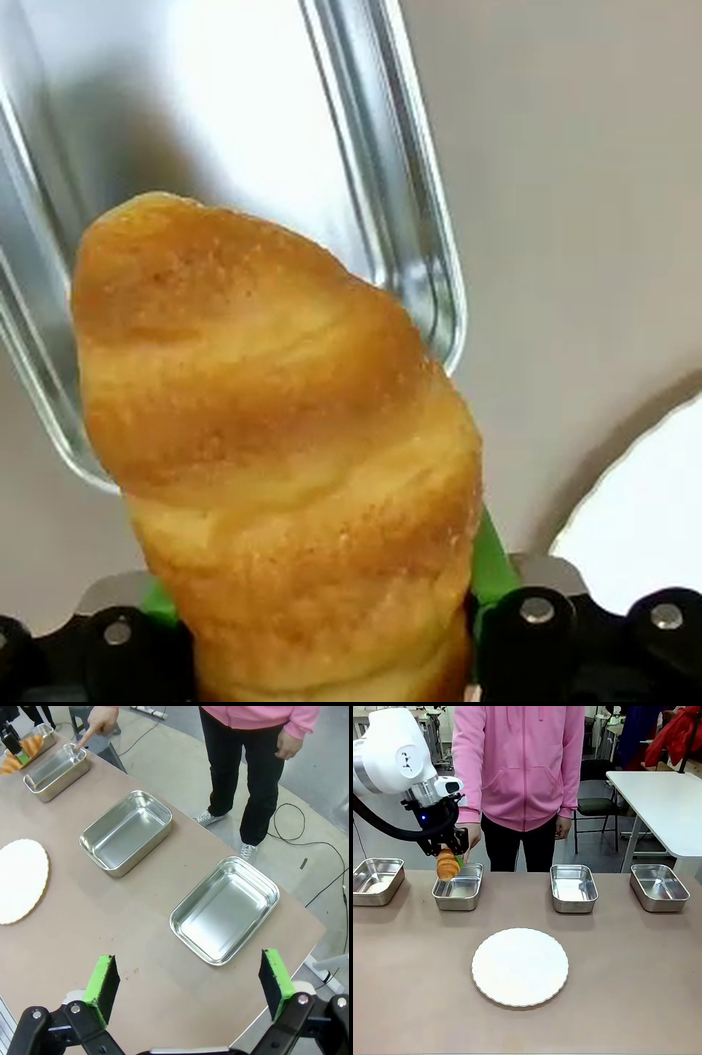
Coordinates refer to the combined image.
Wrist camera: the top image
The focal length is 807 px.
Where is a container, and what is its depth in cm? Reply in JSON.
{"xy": [165, 48], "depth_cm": 24.5}
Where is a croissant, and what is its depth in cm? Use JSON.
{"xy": [285, 494], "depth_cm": 10.0}
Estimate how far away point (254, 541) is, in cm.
10.0
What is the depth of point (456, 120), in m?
0.270
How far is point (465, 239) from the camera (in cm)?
28.6
